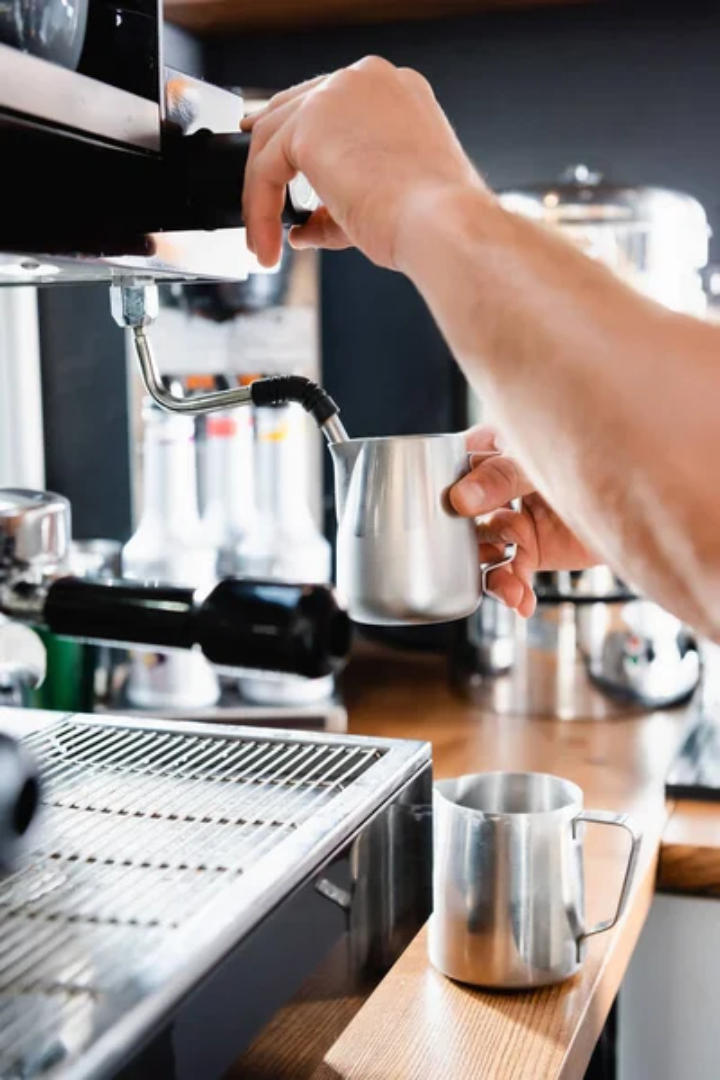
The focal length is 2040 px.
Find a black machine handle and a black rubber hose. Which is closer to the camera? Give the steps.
Black machine handle: pixel (209, 621), depth ~ 86.8 cm
Black rubber hose: pixel (294, 393), depth ~ 98.8 cm
Depths: 86.8 < 98.8
Closer to the camera: black machine handle
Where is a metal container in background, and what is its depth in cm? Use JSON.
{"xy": [596, 609], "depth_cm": 172.5}
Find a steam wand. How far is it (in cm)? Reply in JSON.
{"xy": [256, 393], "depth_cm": 99.0}
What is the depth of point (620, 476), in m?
0.843
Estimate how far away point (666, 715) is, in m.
1.768
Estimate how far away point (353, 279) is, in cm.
198.9
